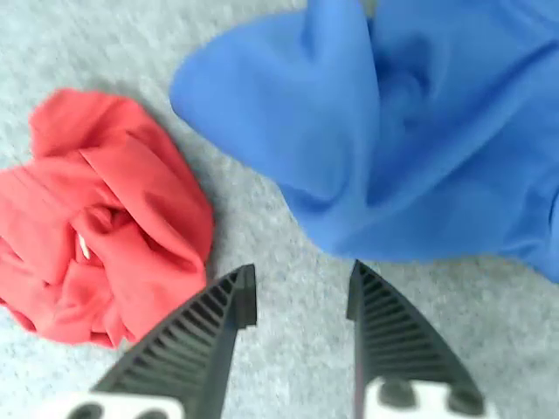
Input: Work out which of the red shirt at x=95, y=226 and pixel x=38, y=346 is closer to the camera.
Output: red shirt at x=95, y=226
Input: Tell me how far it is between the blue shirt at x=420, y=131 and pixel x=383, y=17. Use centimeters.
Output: 6.8
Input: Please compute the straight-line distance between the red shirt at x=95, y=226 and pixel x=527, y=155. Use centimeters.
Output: 25.2
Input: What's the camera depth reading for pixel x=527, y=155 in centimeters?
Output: 24.2
